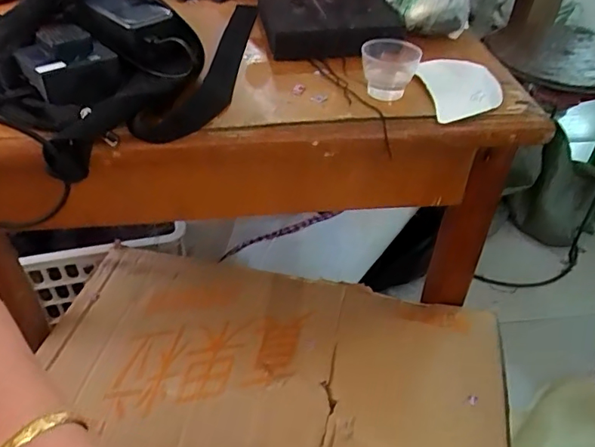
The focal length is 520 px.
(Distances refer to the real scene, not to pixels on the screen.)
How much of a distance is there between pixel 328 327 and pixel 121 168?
31.7cm

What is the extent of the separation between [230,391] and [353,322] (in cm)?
17.4

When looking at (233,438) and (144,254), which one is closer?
(233,438)

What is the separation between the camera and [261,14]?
26.38 inches

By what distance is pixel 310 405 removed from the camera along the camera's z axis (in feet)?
1.85

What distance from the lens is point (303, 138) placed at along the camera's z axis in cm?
47.6

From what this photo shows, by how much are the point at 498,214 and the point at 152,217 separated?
911 mm

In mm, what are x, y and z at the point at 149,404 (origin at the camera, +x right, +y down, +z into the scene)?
(-163, 199, 574)

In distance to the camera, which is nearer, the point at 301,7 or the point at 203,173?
the point at 203,173

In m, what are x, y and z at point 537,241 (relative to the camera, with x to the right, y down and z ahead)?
(0.545, 0.040, 1.187)

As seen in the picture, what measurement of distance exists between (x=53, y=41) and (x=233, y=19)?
0.967 feet

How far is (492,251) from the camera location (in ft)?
3.80

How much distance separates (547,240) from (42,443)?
114.5 cm

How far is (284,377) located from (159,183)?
0.848ft

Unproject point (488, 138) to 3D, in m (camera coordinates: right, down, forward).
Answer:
(0.184, -0.082, 0.503)

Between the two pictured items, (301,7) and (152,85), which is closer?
(152,85)

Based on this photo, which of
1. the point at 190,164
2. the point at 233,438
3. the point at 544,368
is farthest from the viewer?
the point at 544,368

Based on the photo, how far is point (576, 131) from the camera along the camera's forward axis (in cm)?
163.0

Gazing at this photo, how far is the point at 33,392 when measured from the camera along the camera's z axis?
289 mm

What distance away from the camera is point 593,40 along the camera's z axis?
100.5cm

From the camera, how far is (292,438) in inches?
21.55

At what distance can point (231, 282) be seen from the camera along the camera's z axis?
694 mm

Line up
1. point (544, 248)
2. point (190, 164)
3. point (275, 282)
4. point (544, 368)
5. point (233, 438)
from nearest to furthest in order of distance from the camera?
point (190, 164)
point (233, 438)
point (275, 282)
point (544, 368)
point (544, 248)
